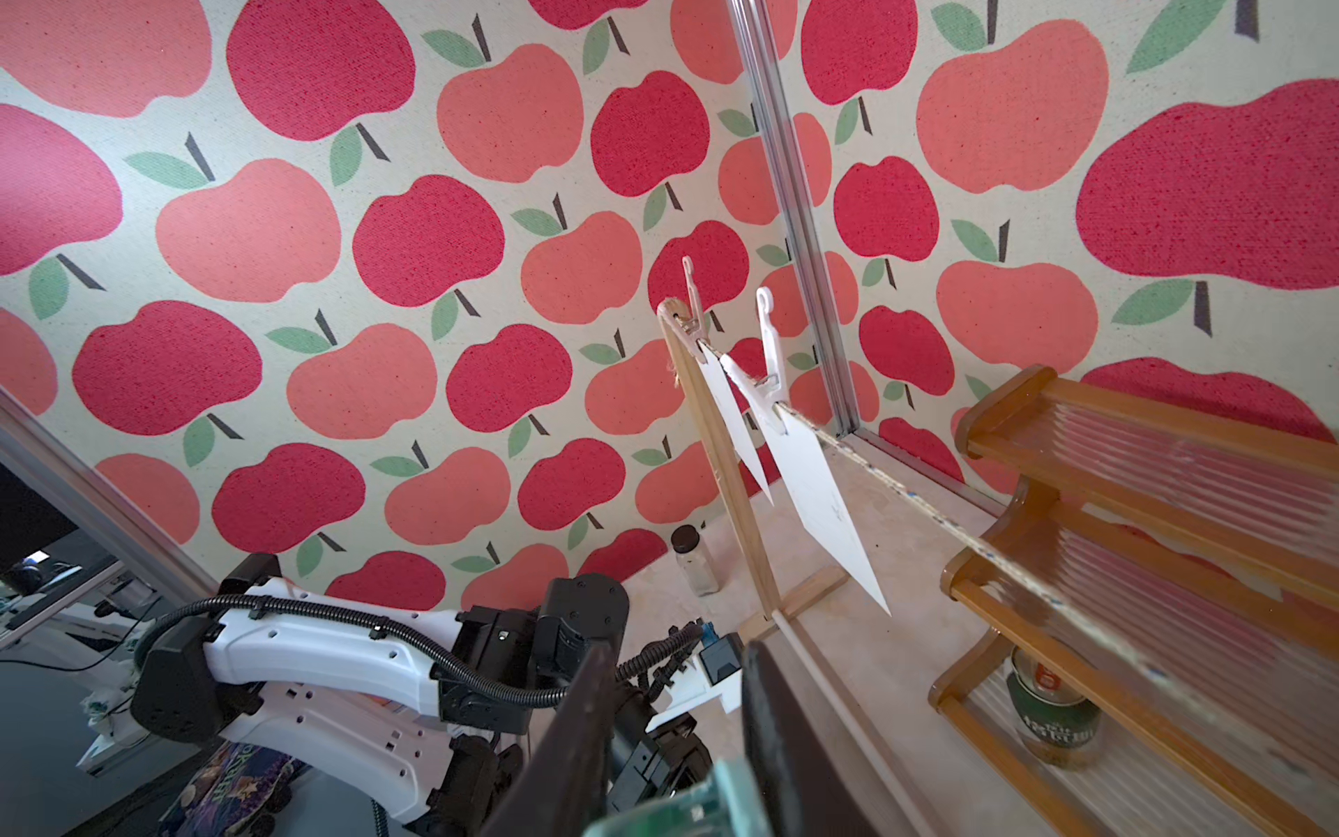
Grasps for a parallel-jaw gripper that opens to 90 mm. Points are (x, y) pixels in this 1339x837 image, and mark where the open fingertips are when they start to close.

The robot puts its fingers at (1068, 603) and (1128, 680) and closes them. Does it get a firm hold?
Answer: Yes

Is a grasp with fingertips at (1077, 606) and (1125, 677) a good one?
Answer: Yes

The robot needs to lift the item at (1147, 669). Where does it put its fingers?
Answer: [[1047, 629], [1174, 661]]

